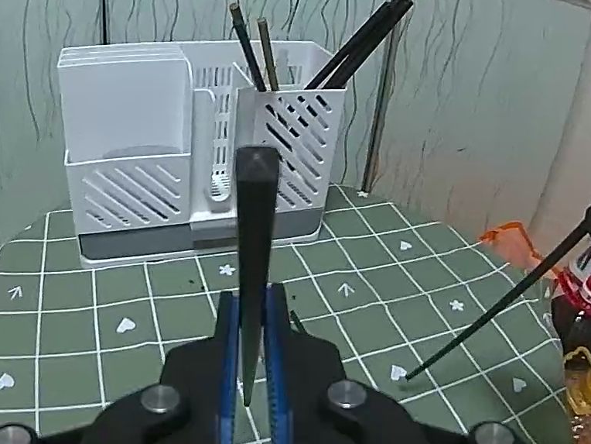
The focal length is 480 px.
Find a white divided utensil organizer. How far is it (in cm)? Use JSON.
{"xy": [158, 119], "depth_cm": 38.0}
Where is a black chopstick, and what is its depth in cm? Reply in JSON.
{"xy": [261, 84], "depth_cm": 36.9}
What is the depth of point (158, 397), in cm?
7.3
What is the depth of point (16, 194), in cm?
81.4
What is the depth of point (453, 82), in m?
0.748
